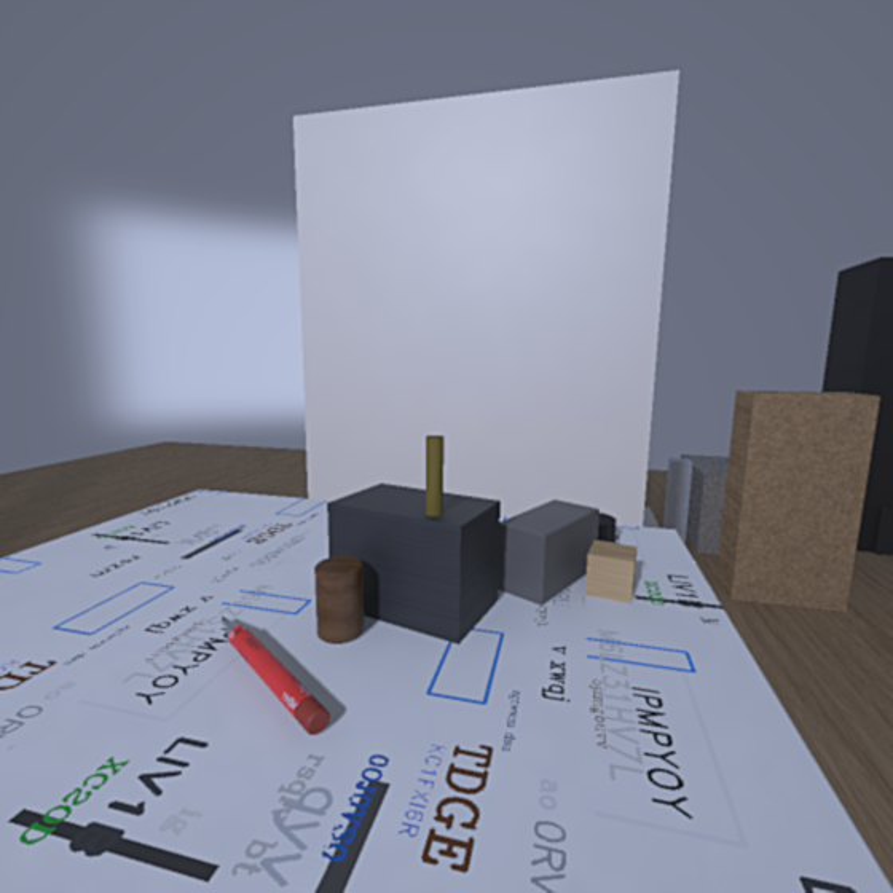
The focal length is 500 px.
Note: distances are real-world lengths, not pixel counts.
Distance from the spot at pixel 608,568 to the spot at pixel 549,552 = 4.7 cm
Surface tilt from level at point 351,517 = 90°
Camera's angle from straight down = 80°
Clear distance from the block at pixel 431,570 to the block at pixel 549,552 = 1.4 cm
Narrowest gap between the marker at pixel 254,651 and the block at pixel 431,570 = 5.9 cm
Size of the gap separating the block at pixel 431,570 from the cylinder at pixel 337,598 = 0.9 cm
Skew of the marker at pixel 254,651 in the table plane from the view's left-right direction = 48°
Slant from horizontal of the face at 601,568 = 90°
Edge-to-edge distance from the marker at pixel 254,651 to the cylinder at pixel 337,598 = 3.2 cm
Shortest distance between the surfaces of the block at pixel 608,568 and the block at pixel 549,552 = 0.6 cm
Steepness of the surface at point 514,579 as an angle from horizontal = 90°
